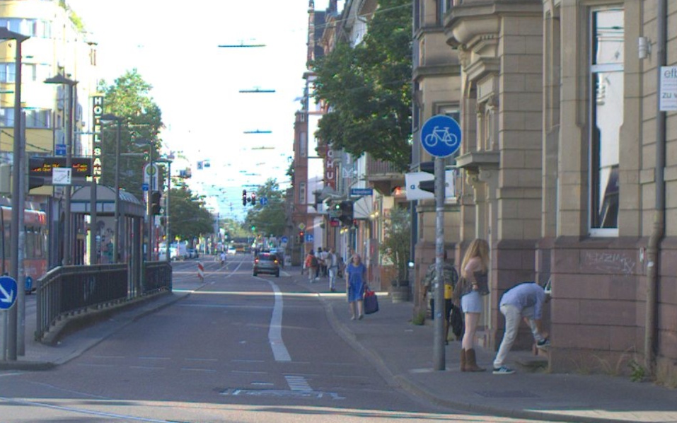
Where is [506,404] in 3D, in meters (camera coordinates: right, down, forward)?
(1.74, 1.99, 25.17)

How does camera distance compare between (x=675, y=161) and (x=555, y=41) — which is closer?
(x=675, y=161)

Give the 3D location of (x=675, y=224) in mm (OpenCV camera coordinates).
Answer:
(4090, 164, 29671)

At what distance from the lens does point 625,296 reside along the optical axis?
101 ft

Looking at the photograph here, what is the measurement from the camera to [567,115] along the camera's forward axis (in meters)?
33.0

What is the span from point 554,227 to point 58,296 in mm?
8025

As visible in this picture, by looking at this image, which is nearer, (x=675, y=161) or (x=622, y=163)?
(x=675, y=161)

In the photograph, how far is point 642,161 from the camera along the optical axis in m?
30.6

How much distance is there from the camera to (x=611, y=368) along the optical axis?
101ft

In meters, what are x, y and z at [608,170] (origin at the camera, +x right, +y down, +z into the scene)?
(3.44, -0.52, 31.18)

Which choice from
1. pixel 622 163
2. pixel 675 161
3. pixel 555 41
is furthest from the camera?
pixel 555 41

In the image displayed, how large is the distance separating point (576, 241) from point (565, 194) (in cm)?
180

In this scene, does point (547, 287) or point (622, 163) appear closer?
point (547, 287)

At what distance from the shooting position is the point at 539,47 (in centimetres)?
3896

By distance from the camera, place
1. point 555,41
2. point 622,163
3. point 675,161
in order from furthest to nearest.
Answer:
point 555,41 > point 622,163 > point 675,161

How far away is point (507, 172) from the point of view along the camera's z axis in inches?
1555

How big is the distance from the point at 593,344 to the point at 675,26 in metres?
4.19

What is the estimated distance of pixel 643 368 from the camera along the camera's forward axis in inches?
1201

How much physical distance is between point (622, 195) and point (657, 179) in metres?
3.20

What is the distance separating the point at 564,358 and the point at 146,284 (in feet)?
94.6

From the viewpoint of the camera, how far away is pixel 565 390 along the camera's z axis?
89.0ft

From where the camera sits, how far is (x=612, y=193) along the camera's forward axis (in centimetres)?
3120

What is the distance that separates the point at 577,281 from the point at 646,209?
1363mm
